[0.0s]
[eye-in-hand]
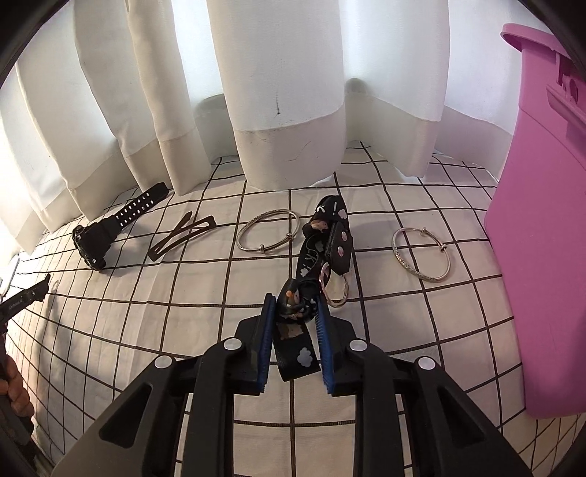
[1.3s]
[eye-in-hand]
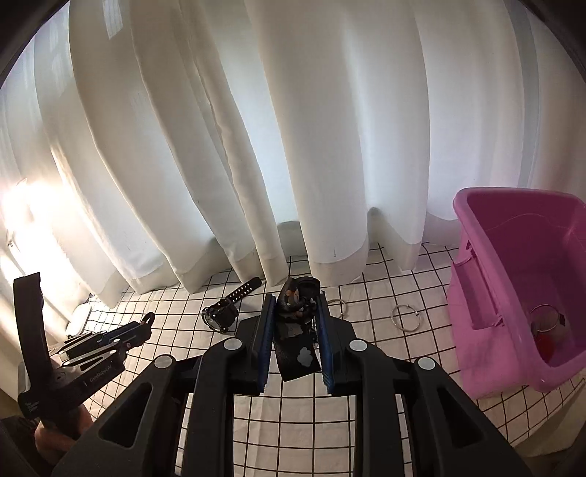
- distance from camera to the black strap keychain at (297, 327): 11.0 centimetres
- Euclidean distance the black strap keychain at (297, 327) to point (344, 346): 3.6 centimetres
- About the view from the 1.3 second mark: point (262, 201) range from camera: 31.3 centimetres
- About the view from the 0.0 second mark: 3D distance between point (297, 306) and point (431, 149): 19.3 centimetres
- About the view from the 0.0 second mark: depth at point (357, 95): 20.5 centimetres
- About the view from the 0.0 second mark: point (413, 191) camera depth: 19.4 centimetres
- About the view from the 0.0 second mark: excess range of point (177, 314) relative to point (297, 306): 3.8 centimetres
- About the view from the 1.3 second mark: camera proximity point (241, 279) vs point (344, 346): Point (344, 346)
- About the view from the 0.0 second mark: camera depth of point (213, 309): 14.6 centimetres
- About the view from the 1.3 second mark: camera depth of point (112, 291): 49.4 centimetres
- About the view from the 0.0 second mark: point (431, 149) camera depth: 17.5 centimetres
